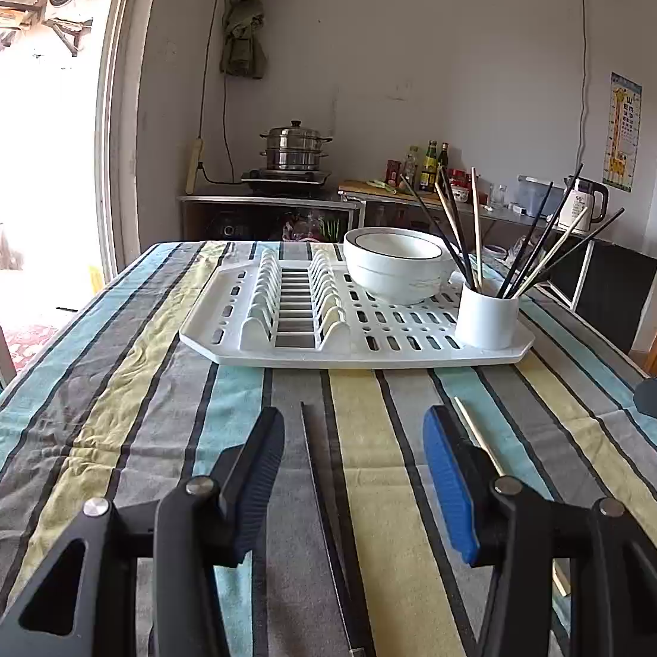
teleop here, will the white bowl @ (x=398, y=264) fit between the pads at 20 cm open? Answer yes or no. Yes.
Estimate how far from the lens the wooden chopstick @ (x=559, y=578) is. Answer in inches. It's roughly 6.0 in from the lens.
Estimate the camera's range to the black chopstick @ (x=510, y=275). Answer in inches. 15.2 in or so.
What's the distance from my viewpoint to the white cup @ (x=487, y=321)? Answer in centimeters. That's 36.5 cm.
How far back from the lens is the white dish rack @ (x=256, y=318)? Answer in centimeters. Estimated at 32.7 cm.
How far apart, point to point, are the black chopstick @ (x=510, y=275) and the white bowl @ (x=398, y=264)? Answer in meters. approx 0.131 m
